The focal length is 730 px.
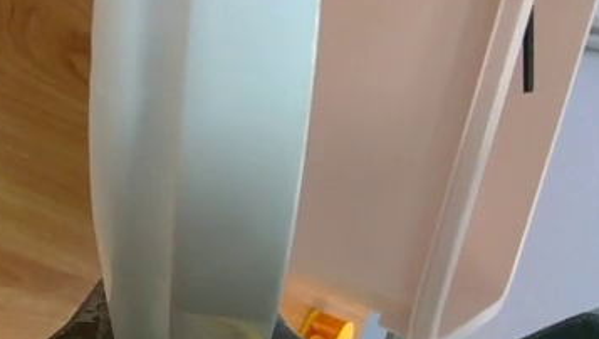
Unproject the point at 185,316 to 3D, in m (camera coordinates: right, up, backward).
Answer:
(-0.014, -0.017, -0.084)

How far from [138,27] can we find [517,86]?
18.65 inches

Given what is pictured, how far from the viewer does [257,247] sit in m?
0.080

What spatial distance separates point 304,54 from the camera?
72mm

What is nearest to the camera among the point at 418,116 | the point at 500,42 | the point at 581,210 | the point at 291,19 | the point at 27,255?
the point at 291,19

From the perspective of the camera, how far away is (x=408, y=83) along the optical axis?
351 millimetres

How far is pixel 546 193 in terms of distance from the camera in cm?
81.1

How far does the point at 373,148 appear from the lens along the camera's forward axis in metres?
0.358

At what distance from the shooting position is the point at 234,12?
0.232 feet

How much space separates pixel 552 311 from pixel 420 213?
48.5 centimetres

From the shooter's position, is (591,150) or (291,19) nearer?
(291,19)

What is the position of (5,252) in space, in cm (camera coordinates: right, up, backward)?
(-12.0, -3.4, -28.3)

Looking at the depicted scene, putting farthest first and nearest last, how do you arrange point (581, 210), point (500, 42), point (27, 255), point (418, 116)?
point (581, 210) → point (418, 116) → point (500, 42) → point (27, 255)

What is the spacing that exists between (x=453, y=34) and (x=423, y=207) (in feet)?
0.257

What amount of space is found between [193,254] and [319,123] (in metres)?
0.299

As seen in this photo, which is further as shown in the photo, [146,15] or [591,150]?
[591,150]

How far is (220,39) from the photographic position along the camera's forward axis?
0.071 m

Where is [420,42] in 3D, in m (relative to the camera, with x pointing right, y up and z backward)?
(0.054, 0.058, -0.349)

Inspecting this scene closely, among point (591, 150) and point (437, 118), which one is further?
point (591, 150)

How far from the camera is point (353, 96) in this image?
1.201 feet

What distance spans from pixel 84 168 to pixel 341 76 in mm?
135

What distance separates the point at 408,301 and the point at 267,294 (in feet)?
0.887

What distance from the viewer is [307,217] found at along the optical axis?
37.6cm
